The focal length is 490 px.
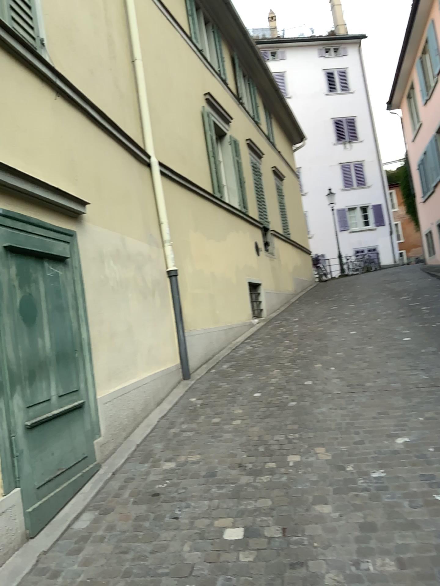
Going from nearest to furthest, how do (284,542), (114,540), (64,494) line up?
(284,542), (114,540), (64,494)

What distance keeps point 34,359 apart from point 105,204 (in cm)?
200

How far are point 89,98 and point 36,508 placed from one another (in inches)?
146

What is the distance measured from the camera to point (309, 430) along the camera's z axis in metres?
3.94

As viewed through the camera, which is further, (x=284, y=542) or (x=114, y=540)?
(x=114, y=540)

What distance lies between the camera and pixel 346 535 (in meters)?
2.47

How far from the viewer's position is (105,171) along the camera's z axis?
4.77 meters

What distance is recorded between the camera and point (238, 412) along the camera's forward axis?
463 centimetres

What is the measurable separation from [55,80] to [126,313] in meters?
2.12

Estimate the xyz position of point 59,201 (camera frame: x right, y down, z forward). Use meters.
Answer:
(-1.21, -0.68, 3.69)

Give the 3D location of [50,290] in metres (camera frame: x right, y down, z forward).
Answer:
(-1.18, 0.00, 3.41)

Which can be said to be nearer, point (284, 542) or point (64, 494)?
point (284, 542)

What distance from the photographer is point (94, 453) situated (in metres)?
3.68

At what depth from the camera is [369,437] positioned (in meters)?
3.65

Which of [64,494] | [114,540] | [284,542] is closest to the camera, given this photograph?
[284,542]

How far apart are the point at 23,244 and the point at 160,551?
79.3 inches

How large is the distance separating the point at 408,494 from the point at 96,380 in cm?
240

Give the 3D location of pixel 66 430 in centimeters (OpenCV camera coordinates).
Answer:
(-106, 95, 335)

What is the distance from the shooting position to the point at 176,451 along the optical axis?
3.87 m

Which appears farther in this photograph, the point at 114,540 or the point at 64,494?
the point at 64,494

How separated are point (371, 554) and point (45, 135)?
3.43 metres

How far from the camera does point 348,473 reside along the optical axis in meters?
3.11

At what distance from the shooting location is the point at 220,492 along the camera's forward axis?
309cm
